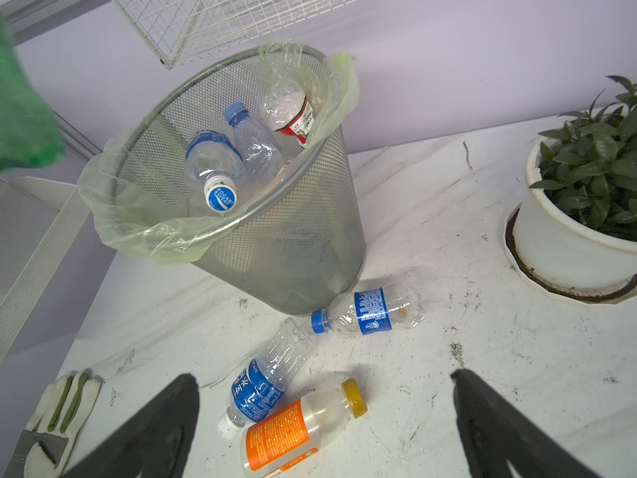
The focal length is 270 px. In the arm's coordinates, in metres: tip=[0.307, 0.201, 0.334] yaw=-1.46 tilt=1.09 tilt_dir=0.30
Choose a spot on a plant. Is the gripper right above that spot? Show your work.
Plant: at (625, 168)
Going straight down, the gripper lands at: (404, 413)
Offset right in the picture: about 0.231 m
Offset up in the picture: about 0.160 m
Picture right, in the arm's axes = (cos(yaw), sin(yaw)) = (cos(-1.46), sin(-1.46)) = (0.111, -0.994)
Picture up, in the arm's axes = (-sin(yaw), cos(yaw)) = (0.994, 0.111)
Move = offset right * picture right + offset up * picture up = 0.231 * (0.111, -0.994) + 0.160 * (0.994, 0.111) = (0.185, -0.212) m
Goal = tip + move = (0.307, 0.201) + (0.185, -0.212) = (0.492, -0.011) m
Length of the move = sqrt(0.185^2 + (-0.212)^2) = 0.281 m
Lined up (within 0.02 m)? 0.281 >= 0.02, so no
